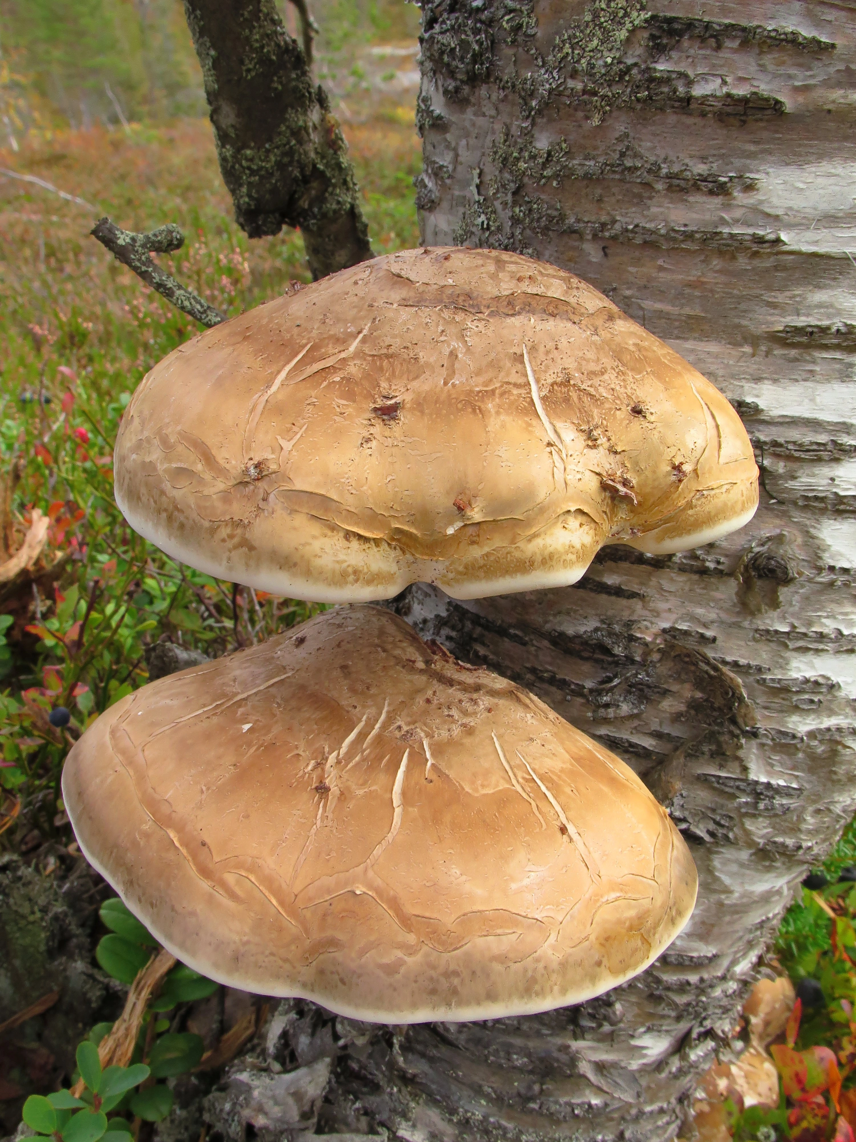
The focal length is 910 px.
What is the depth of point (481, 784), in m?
0.22
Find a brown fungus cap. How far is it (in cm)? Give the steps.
Location: (430, 435)
Edge pixels: (120, 444), (741, 426)
Span in the image = sqrt((741 - 120)**2 + (444 - 426)**2) = 621 px
Real span ~ 13.6 cm
Distance from the camera = focal length * real span / span in the image = 910 * 13.6 / 621 = 19.9 cm
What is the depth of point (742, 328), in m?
0.25
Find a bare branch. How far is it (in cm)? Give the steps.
Location: (151, 270)
Edge pixels: (100, 218), (218, 323)
Span in the image = sqrt((218 - 100)**2 + (323 - 218)**2) = 158 px
Real span ~ 4.8 cm
Distance from the camera = focal length * real span / span in the image = 910 * 4.8 / 158 = 27.6 cm
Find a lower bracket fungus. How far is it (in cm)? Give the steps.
Location: (378, 829)
Edge pixels: (68, 761), (693, 898)
Span in the image = sqrt((693 - 68)**2 + (898 - 761)**2) = 640 px
Real span ~ 15.1 cm
Distance from the camera = focal length * real span / span in the image = 910 * 15.1 / 640 = 21.5 cm
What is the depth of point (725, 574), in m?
0.26
